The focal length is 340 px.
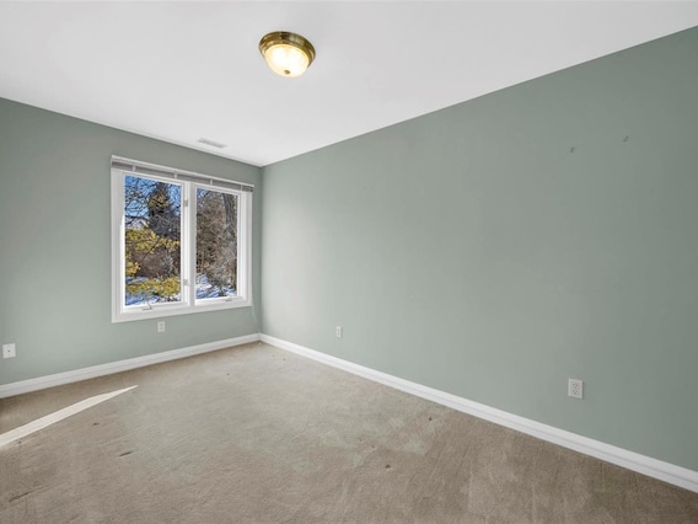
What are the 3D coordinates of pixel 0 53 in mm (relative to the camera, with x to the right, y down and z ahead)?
(-2254, -1347, 2155)

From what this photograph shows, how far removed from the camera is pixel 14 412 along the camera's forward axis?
2537 mm

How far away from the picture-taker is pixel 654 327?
197 cm

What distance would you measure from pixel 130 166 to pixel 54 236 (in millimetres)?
960

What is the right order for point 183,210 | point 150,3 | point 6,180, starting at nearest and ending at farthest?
point 150,3 < point 6,180 < point 183,210

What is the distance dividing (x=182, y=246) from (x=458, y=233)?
10.2ft

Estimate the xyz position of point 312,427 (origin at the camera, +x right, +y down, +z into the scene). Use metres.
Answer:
(-0.27, 1.21, 2.45)

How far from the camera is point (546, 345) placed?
2.35 metres

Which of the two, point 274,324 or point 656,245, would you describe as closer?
point 656,245

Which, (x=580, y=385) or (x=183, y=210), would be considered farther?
(x=183, y=210)

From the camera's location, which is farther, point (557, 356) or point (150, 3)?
point (557, 356)

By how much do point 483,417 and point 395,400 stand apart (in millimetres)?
717

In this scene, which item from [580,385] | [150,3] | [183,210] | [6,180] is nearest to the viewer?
[150,3]

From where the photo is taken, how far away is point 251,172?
15.0 feet

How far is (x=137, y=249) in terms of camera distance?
3.60m

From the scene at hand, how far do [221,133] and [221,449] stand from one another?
290cm

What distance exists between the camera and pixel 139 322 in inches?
141

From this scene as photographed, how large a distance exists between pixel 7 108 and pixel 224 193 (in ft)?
6.68

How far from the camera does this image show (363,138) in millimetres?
3482

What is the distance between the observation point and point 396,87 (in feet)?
8.33

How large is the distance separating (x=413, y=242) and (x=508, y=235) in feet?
2.67

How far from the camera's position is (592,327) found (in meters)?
2.17

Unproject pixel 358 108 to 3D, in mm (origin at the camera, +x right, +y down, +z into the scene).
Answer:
(78, -1317, 2893)
